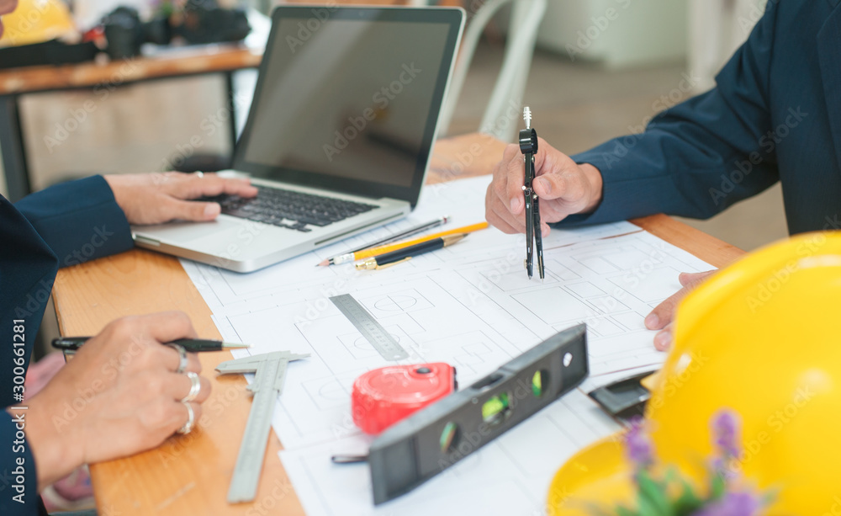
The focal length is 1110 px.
Input: who is bigger, the silver laptop or the black pen at pixel (182, 342)?
Output: the silver laptop
Input: Let me know the depth of the drawing compass at pixel (531, 196). Roughly is fine.
Output: 1007 mm
Input: Give me a length estimate for the drawing compass at pixel (531, 196). Roughly is fine.
Output: 155 mm
Input: Which of these two is further from the camera: the yellow pencil, the black pen at pixel (182, 342)?
Output: the yellow pencil
